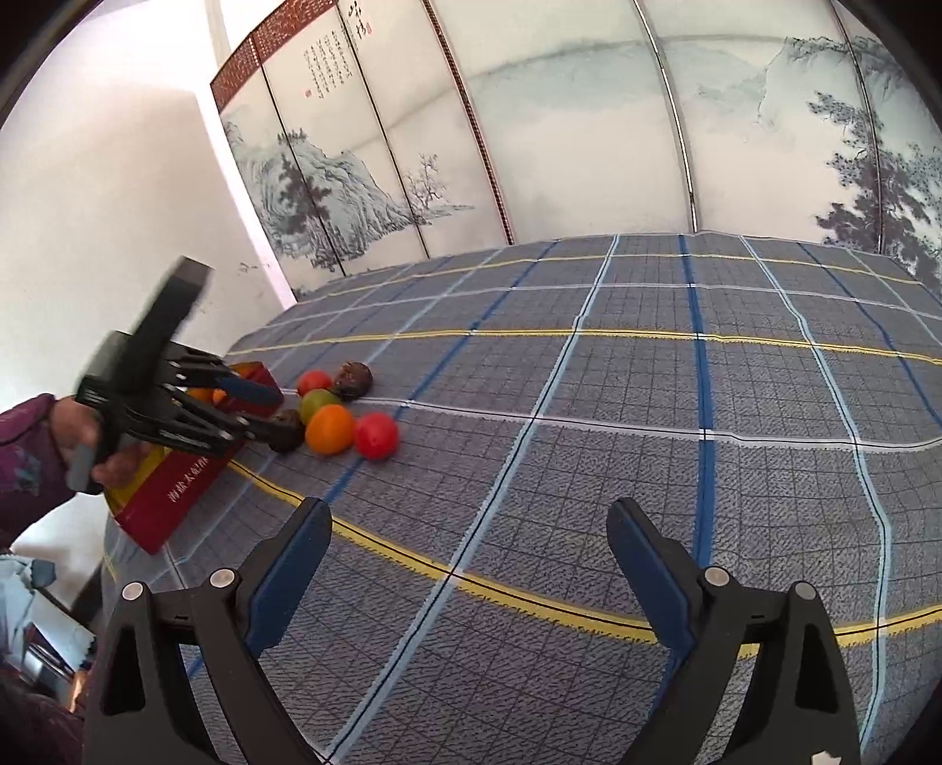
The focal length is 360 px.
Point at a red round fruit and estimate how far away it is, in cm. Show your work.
Pixel: (374, 431)
Opposite edges: (376, 412), (376, 459)
Apparent size = 459 − 412 = 47 px
True size ≈ 3.1 cm
Distance = focal length × true size ÷ apparent size = 360 × 3.1 ÷ 47 = 23.7 cm
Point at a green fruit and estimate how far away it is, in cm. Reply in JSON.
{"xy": [318, 396], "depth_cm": 27.0}
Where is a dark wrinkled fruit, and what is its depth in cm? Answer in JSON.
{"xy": [289, 436], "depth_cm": 26.7}
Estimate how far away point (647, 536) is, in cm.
8.1
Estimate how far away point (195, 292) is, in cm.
16.1
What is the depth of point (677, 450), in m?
0.166
